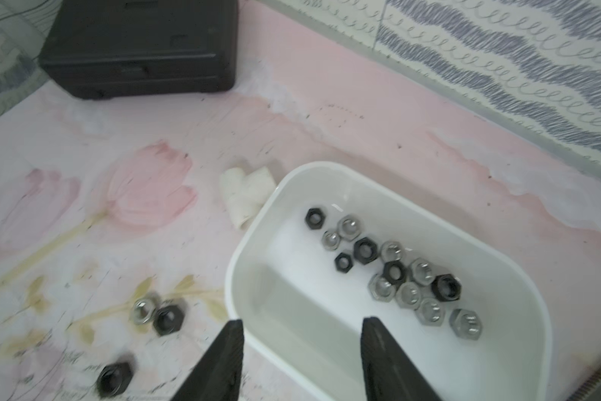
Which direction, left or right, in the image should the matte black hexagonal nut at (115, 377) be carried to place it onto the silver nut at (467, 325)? Right
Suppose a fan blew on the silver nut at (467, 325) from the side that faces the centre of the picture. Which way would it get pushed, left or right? Right
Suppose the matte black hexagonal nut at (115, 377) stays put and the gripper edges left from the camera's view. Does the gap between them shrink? Yes
